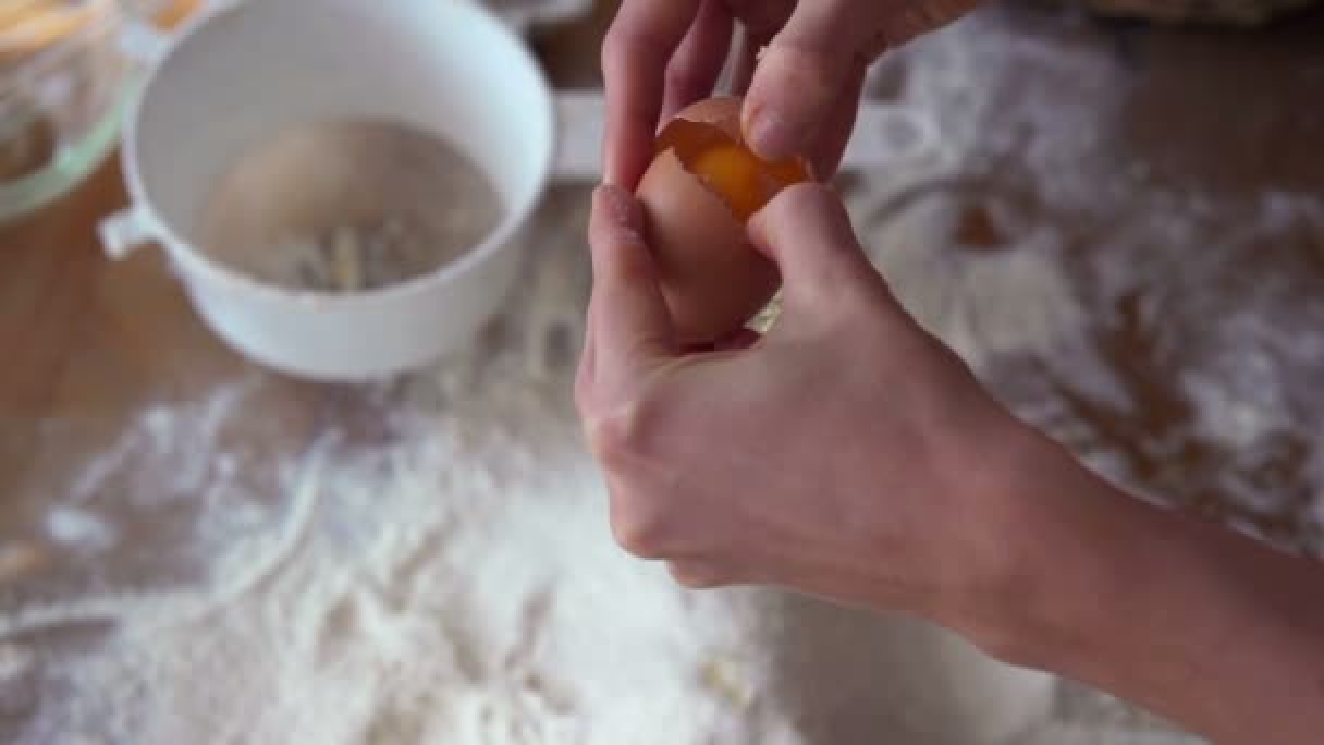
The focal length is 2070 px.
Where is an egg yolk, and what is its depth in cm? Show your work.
Pixel: (728, 166)
Edges: (663, 131), (780, 190)
Size in the image = sqrt((780 - 663)^2 + (190 - 131)^2) = 131 px
Physical size: about 3.0 cm
Distance from the camera = focal length * physical size / size in the image = 2070 * 3.0 / 131 = 47.4 cm
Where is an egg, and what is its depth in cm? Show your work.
Pixel: (710, 221)
Edges: (708, 99), (713, 340)
Size in the image = sqrt((713 - 708)^2 + (340 - 99)^2) = 241 px
Physical size: about 5.6 cm
Distance from the camera = focal length * physical size / size in the image = 2070 * 5.6 / 241 = 48.1 cm
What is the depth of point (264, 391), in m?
0.677
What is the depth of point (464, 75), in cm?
67.4
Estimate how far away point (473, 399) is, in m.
0.674
